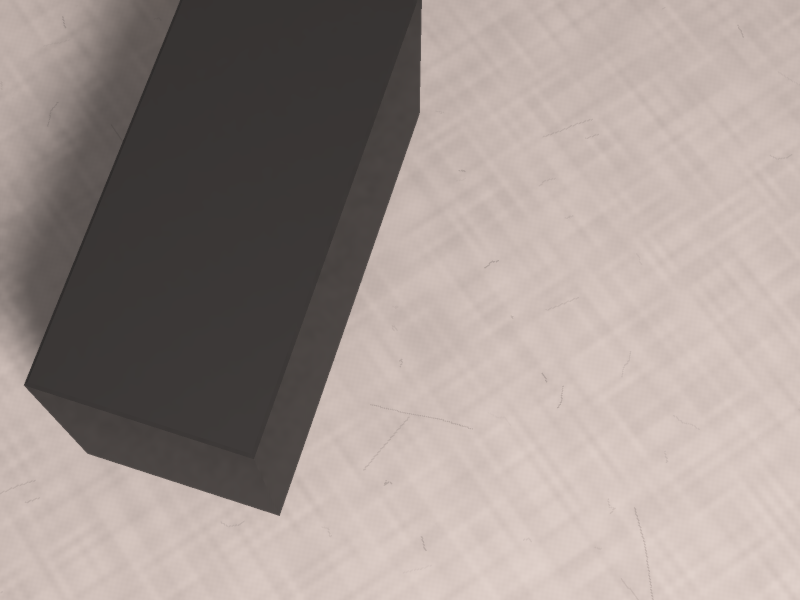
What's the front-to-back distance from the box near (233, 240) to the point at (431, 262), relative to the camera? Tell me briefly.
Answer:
Around 0.075 metres deeper.
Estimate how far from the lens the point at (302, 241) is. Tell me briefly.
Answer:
Close to 0.348 metres.
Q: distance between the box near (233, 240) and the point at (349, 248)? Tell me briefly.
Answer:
0.040 metres or so.
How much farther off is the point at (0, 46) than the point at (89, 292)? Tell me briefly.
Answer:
Roughly 0.098 metres.
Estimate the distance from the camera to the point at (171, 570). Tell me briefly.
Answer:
Estimated at 0.399 metres.
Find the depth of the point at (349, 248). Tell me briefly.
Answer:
Looks like 0.380 metres.
